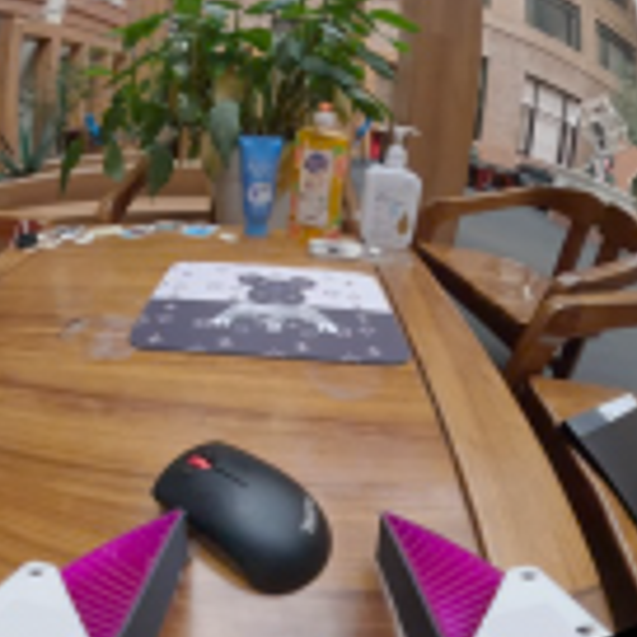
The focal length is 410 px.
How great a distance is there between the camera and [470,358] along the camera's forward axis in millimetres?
379

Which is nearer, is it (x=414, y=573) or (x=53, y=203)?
(x=414, y=573)

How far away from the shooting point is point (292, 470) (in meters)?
0.234

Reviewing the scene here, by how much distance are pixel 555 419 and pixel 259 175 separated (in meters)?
0.605

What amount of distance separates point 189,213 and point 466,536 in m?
1.614

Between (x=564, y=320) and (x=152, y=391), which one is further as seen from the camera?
(x=564, y=320)

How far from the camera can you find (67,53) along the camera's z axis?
4.632 metres

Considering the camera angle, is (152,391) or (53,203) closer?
(152,391)

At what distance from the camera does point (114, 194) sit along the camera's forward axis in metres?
0.946

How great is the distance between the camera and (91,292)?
0.414 meters

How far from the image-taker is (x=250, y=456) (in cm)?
20.5

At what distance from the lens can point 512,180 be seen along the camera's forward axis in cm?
602.2

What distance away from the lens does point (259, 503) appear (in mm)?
176

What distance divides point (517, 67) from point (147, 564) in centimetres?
846.7

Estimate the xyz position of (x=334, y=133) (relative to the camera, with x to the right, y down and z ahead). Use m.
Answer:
(0.029, -0.278, 0.569)

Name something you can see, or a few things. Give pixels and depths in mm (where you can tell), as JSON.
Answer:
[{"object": "black mouse", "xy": [241, 512], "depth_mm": 171}, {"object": "blue pot", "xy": [259, 180], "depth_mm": 607}, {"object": "white bottle", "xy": [386, 199], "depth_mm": 614}, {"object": "mouse mat", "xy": [269, 311], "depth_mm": 410}, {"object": "big green plant", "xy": [241, 49]}]

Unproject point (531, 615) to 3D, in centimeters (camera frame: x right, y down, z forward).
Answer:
(5.6, 7.0, 7.0)

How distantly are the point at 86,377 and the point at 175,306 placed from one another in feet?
0.434
